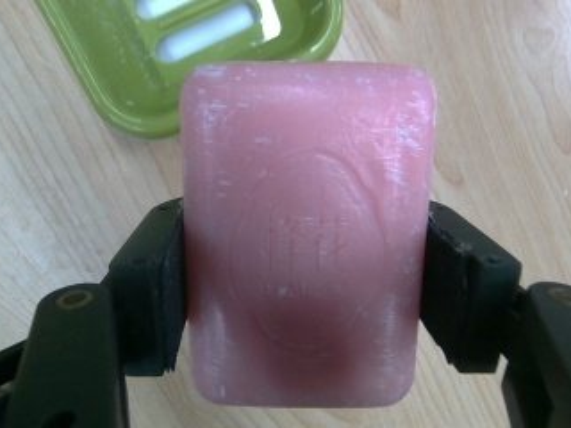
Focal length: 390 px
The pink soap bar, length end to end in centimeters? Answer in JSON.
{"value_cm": 7.2}
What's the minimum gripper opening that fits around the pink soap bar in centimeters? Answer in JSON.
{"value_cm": 5.0}
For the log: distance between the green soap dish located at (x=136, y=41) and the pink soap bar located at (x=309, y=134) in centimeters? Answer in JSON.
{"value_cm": 11.1}
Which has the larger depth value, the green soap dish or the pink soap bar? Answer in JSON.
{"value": "green soap dish"}
